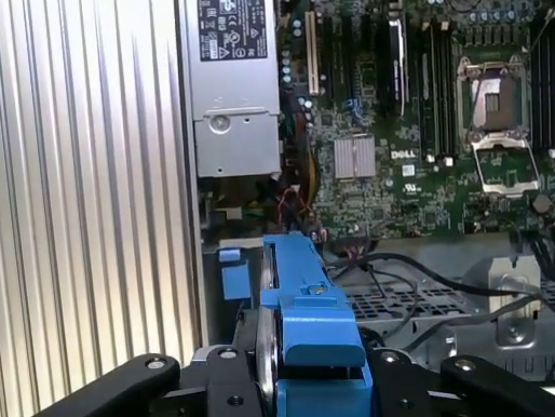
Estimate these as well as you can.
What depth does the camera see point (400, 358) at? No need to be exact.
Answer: 4 inches
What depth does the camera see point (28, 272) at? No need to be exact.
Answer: 19 inches
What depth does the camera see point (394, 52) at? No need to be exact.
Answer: 15 inches
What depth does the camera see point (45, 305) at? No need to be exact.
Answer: 19 inches
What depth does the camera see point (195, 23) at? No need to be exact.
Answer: 12 inches
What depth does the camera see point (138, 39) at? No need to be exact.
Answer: 18 inches
